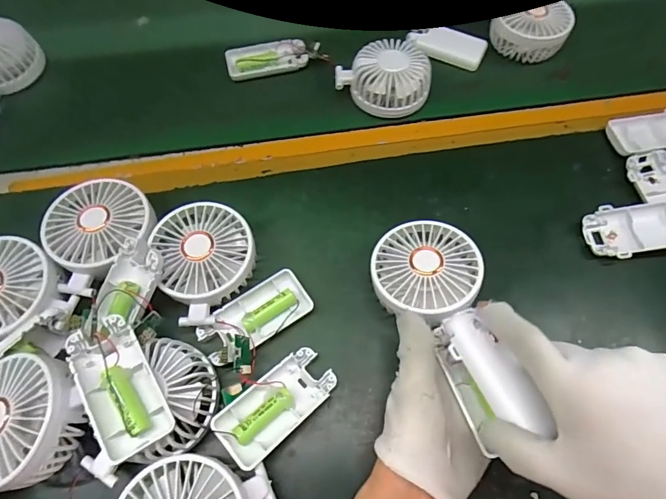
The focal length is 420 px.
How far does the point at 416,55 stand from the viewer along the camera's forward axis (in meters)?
0.457

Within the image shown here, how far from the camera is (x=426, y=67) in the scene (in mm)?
458

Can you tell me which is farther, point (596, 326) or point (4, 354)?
point (596, 326)

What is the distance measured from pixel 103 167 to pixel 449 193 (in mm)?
360

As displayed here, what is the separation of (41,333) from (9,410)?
70 millimetres

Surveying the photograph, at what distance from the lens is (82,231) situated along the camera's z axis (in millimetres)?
352

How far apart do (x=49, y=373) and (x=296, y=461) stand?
18.9 cm

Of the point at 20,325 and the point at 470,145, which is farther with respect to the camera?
the point at 470,145

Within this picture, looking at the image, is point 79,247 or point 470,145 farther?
point 470,145

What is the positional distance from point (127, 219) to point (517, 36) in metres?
0.467

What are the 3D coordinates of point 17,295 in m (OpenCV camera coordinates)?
(-0.260, 0.038, 0.344)

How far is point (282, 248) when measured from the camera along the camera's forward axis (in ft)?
1.275

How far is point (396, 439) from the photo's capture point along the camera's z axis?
0.268 metres

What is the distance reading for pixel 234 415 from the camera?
0.310 meters

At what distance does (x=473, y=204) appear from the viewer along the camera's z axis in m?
0.415

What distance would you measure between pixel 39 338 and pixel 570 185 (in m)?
0.505

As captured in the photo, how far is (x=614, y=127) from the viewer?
44.3 centimetres

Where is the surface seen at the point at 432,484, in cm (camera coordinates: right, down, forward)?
(6.3, 14.9, 26.4)

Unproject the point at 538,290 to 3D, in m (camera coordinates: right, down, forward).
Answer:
(0.182, 0.036, 0.370)

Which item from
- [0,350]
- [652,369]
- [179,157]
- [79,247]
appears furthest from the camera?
[179,157]

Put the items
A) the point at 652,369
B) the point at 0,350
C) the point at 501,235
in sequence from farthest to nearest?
the point at 501,235, the point at 0,350, the point at 652,369

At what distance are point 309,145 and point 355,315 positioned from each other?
7.46 inches

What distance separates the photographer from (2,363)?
0.993 feet
